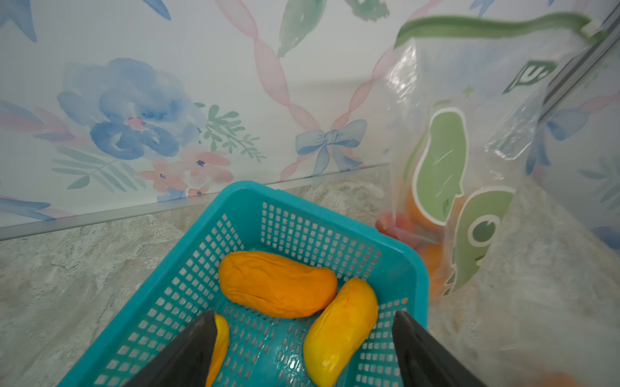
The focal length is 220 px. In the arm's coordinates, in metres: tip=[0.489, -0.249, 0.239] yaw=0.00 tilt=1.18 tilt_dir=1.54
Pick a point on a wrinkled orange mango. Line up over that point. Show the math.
Wrinkled orange mango: pixel (277, 284)
Spot straight below the gripper: (293, 367)
Error right in the image ≈ -0.022 m
Error up in the image ≈ 0.071 m
Image right, in the arm's axes = (cos(yaw), sin(yaw)) = (cos(0.00), sin(0.00)) = (1.000, 0.000)
Image up, in the arm's axes = (-sin(yaw), cos(yaw)) = (0.000, 1.000)
Move = error right × image right + error up × image up = -0.022 × (1.000, 0.000) + 0.071 × (0.000, 1.000) = (-0.022, 0.071) m
Goal = tip + move = (0.489, -0.249) + (-0.022, 0.071) = (0.467, -0.178) m
Length of the move = √((-0.022)² + 0.071²) = 0.074 m
Lined up already (within 0.02 m)? 0.074 ≥ 0.02, so no
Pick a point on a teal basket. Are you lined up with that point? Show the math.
Teal basket: pixel (254, 191)
Spot straight below the gripper: (293, 367)
Error right in the image ≈ -0.059 m
Error up in the image ≈ 0.169 m
Image right, in the arm's axes = (cos(yaw), sin(yaw)) = (cos(0.00), sin(0.00)) = (1.000, 0.000)
Image up, in the arm's axes = (-sin(yaw), cos(yaw)) = (0.000, 1.000)
Move = error right × image right + error up × image up = -0.059 × (1.000, 0.000) + 0.169 × (0.000, 1.000) = (-0.059, 0.169) m
Goal = tip + move = (0.489, -0.249) + (-0.059, 0.169) = (0.430, -0.080) m
Length of the move = √((-0.059)² + 0.169²) = 0.179 m
Lined up (within 0.02 m)? 0.179 ≥ 0.02, so no
